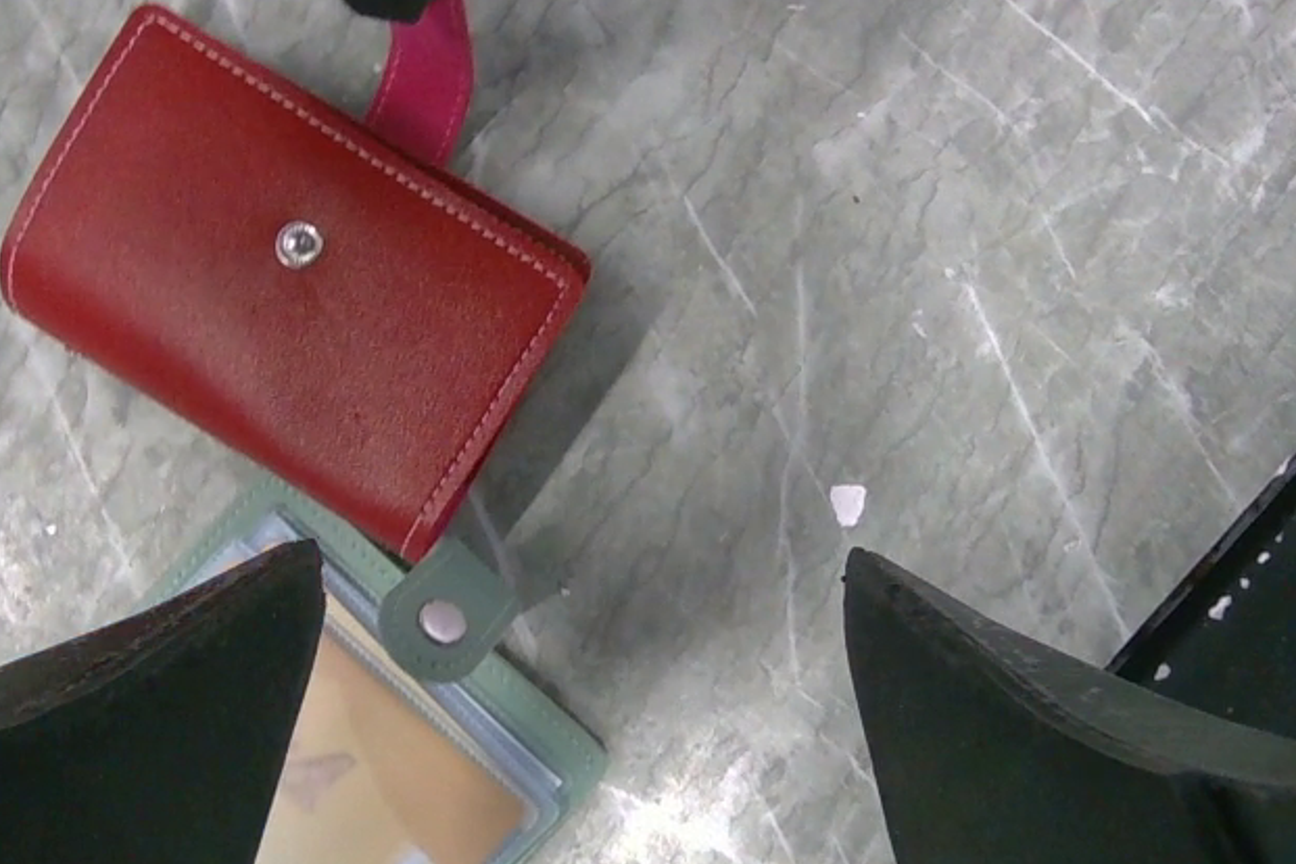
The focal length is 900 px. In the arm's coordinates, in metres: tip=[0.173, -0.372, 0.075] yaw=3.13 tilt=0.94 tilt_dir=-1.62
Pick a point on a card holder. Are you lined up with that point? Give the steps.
Card holder: at (289, 286)
Going straight down, the gripper lands at: (578, 547)
Error right in the picture ~ -0.059 m
Error up in the picture ~ 0.052 m
Picture right, in the arm's axes = (cos(yaw), sin(yaw)) = (cos(3.13), sin(3.13)) = (-1.000, 0.012)
Picture up, in the arm's axes = (-sin(yaw), cos(yaw)) = (-0.012, -1.000)
Move = error right * picture right + error up * picture up = -0.059 * (-1.000, 0.012) + 0.052 * (-0.012, -1.000) = (0.058, -0.053) m
New position = tip + move = (0.173, -0.372) + (0.058, -0.053) = (0.231, -0.425) m
Length of the move = sqrt(0.058**2 + (-0.053)**2) = 0.079 m
Lined up (within 0.02 m)? 0.079 >= 0.02, so no
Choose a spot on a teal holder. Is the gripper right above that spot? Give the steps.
Teal holder: at (426, 787)
Going straight down, the gripper lands at: (578, 547)
Error right in the picture ~ -0.032 m
Error up in the picture ~ -0.053 m
Picture right, in the arm's axes = (cos(yaw), sin(yaw)) = (cos(3.13), sin(3.13)) = (-1.000, 0.012)
Picture up, in the arm's axes = (-sin(yaw), cos(yaw)) = (-0.012, -1.000)
Move = error right * picture right + error up * picture up = -0.032 * (-1.000, 0.012) + (-0.053) * (-0.012, -1.000) = (0.033, 0.053) m
New position = tip + move = (0.173, -0.372) + (0.033, 0.053) = (0.206, -0.319) m
Length of the move = sqrt(0.033**2 + 0.053**2) = 0.062 m
Lined up (within 0.02 m)? 0.062 >= 0.02, so no
